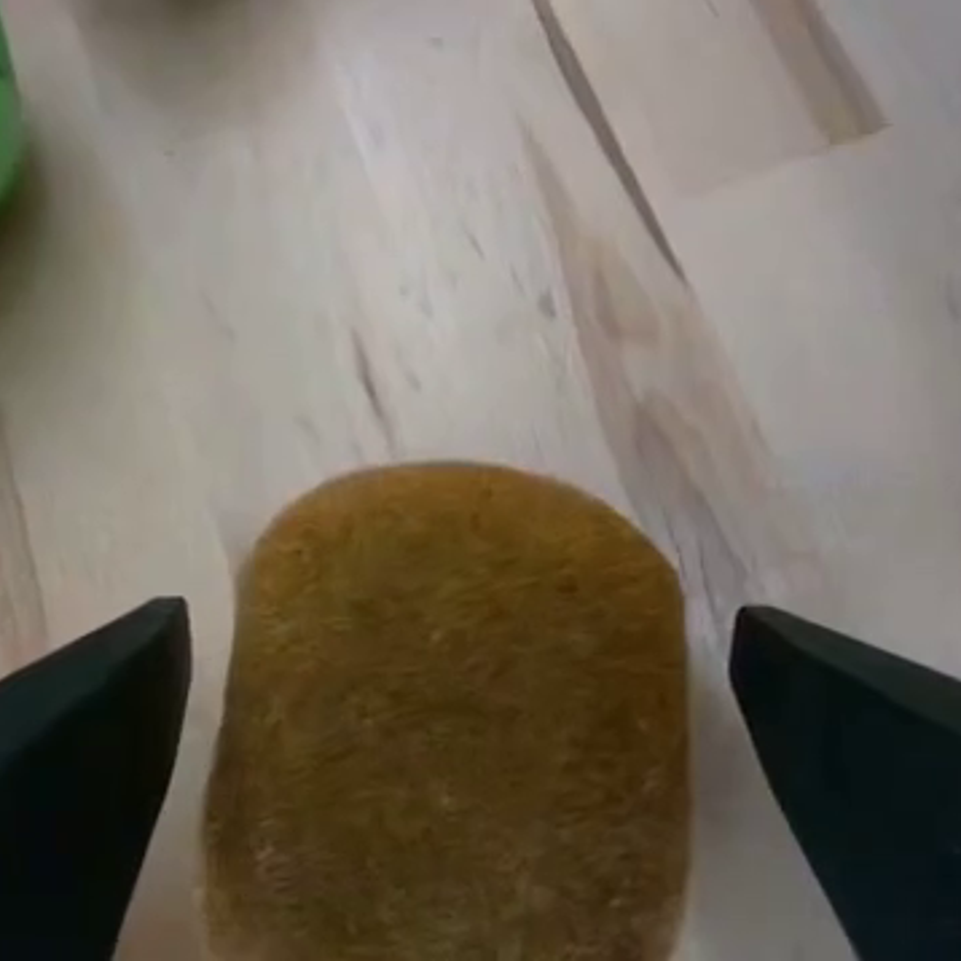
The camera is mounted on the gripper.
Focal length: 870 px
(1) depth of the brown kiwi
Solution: ~3.4 inches
